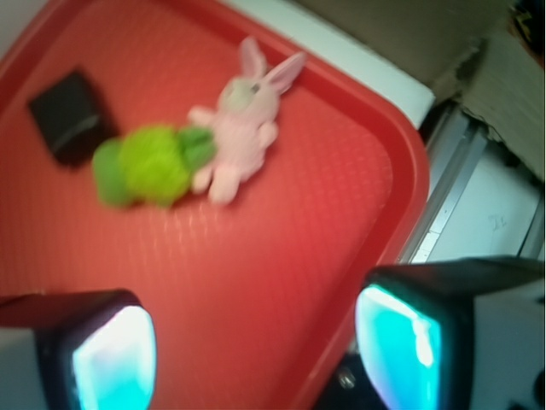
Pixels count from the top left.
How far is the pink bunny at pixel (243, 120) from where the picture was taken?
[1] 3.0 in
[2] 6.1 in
2
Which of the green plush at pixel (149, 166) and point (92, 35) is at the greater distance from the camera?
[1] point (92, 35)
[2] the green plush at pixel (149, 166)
1
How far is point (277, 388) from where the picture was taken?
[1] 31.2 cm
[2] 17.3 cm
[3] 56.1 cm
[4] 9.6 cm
2
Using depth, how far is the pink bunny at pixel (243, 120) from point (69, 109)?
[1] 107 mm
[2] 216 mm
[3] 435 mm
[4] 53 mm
1
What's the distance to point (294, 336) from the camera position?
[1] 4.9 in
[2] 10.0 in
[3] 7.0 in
3
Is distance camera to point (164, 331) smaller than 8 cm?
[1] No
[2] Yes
1
